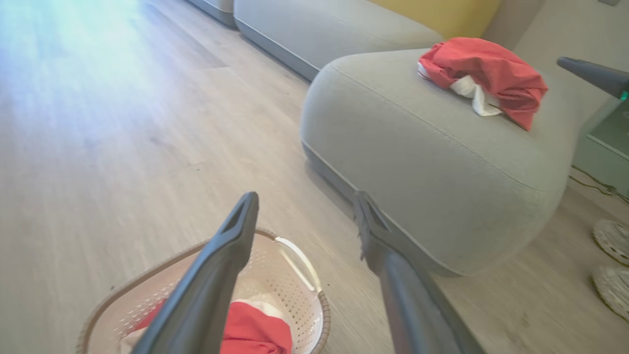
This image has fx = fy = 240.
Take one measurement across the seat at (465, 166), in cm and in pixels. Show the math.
Actual size ≈ 58.7 cm
Endpoints: (300, 130), (565, 188)
Apparent size = √((565 - 300)² + (188 - 130)²) = 271 px
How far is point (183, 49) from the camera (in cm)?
128.5
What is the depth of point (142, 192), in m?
0.615
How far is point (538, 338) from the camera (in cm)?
53.7
